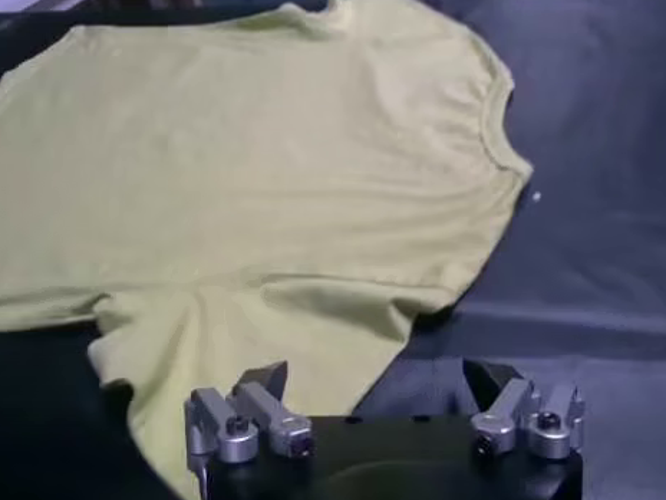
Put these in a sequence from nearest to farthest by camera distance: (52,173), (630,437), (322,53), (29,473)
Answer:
(630,437) → (29,473) → (52,173) → (322,53)

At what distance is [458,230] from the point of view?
302 mm

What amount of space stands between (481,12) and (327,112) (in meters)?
0.244

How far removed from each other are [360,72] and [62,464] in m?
0.391

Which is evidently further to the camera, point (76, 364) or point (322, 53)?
point (322, 53)

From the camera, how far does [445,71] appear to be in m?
0.443

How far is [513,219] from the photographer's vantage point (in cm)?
30.7

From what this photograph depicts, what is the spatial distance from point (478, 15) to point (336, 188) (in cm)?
31.7

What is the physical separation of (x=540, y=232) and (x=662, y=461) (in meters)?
0.144

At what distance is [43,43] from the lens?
24.02 inches

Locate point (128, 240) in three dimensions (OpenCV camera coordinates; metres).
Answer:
(-0.143, -0.006, 0.336)

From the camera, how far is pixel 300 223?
32.5cm

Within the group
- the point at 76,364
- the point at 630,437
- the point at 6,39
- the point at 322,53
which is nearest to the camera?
the point at 630,437

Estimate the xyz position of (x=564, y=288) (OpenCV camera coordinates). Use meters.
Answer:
(0.134, 0.022, 0.266)

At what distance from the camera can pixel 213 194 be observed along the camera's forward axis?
14.07 inches

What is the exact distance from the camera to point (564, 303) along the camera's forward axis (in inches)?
10.21

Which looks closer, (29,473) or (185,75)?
(29,473)

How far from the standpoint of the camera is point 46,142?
44.1 centimetres

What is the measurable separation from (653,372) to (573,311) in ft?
0.157

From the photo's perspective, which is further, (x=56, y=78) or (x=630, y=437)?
(x=56, y=78)

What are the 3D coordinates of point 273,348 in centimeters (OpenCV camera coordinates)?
(-3.3, 5.4, 26.3)

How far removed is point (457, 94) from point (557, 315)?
0.235 m

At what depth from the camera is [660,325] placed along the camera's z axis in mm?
241
